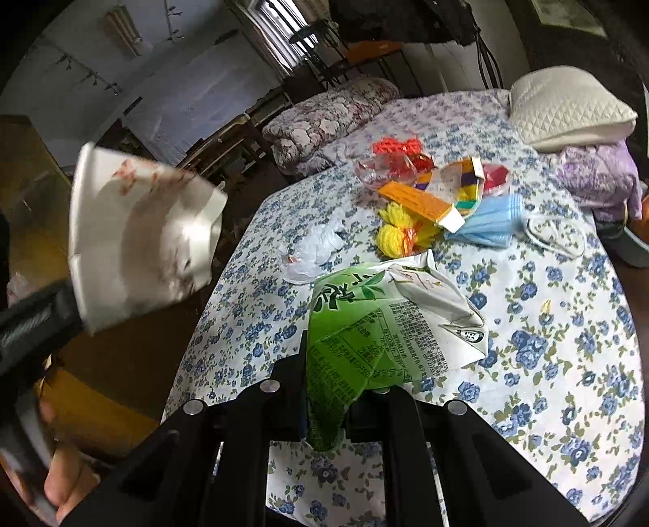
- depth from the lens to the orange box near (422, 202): 0.177 m.
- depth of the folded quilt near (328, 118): 1.108 m.
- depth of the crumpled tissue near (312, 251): 0.291 m.
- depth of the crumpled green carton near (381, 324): 0.091 m.
